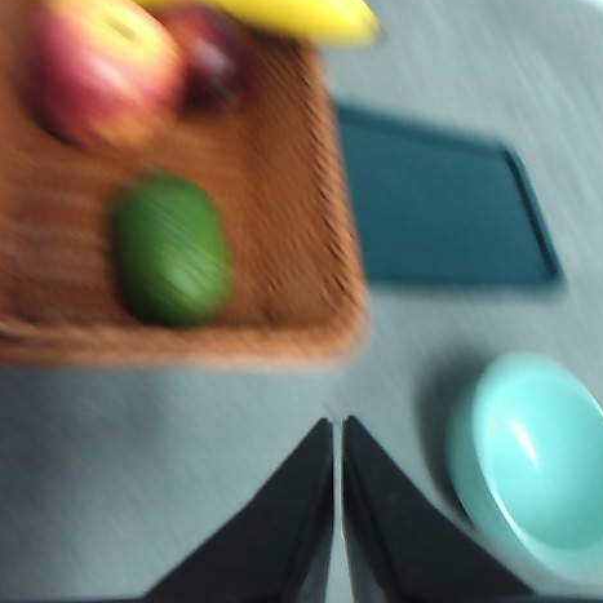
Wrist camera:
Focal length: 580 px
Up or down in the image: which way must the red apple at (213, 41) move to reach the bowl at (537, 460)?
Down.

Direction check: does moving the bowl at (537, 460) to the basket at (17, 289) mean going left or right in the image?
Left.

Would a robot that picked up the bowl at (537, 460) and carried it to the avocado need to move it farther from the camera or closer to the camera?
Closer.

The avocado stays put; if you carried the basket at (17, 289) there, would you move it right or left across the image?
Right.

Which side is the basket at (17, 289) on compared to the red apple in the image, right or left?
Left.

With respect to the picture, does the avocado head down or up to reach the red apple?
Up.

